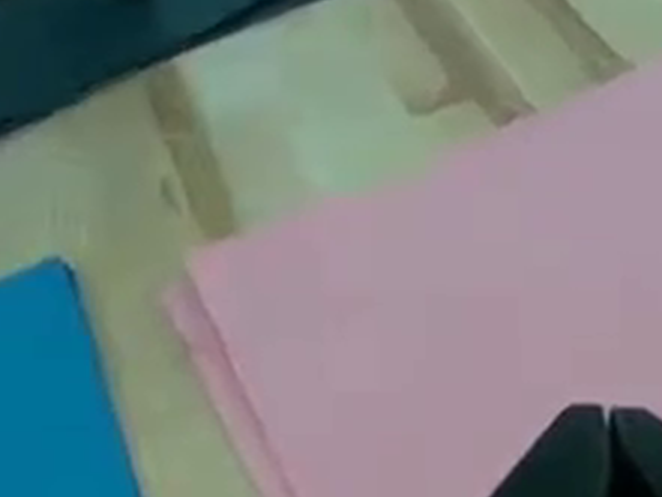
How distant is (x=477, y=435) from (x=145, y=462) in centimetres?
9.9

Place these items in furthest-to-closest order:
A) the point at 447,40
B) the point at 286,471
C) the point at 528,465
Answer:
the point at 447,40
the point at 286,471
the point at 528,465

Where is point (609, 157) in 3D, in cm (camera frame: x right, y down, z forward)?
(10.1, -3.4, 34.7)

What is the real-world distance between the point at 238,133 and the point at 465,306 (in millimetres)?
125

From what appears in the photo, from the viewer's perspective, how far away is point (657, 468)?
83 millimetres

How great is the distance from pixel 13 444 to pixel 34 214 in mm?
97

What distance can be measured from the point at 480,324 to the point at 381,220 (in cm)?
5.8

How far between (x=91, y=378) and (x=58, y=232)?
6.9 cm

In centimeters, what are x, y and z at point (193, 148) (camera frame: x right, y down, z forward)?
(-5.0, -3.8, 38.9)

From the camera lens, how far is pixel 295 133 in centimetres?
38.5

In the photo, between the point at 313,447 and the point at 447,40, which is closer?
the point at 313,447

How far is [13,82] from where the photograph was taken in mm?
430

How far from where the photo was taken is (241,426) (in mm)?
305

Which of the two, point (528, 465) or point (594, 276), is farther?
point (594, 276)

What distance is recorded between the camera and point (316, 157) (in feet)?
1.229

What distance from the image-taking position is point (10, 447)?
315mm

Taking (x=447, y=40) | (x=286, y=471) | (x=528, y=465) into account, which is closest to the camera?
(x=528, y=465)

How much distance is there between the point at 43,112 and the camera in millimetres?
416

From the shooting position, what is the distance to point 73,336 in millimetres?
338

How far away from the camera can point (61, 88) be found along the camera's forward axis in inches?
16.63

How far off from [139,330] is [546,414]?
0.137 meters

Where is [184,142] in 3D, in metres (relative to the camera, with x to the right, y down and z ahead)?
(-0.053, -0.040, 0.393)
